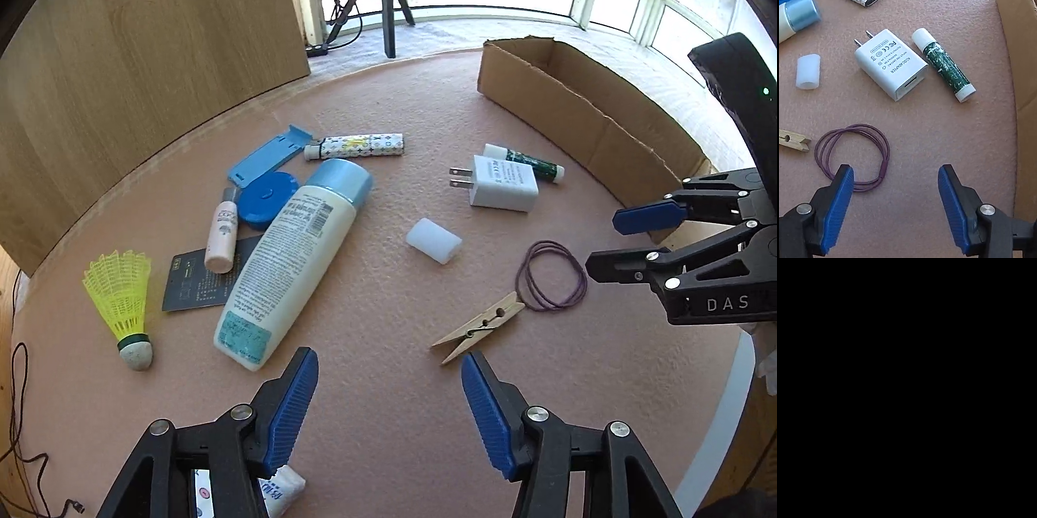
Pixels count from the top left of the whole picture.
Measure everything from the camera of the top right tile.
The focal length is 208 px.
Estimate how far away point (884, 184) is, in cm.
14.4
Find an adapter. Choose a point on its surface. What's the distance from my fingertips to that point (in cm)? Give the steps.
Where the fingertips would meet: pixel (896, 173), depth ≈ 12.9 cm
Adapter: pixel (891, 64), depth ≈ 14.6 cm
Forward = object depth - fingertip depth = 14.6 - 12.9 = 1.7 cm
Right of the fingertips ≈ -0.4 cm
Down from the fingertips ≈ -7.3 cm
Distance = sqrt(forward^2 + right^2 + down^2) = sqrt(1.7^2 + (-0.4)^2 + (-7.3)^2) = 7.5 cm
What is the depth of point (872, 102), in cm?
16.2
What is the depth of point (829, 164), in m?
0.150
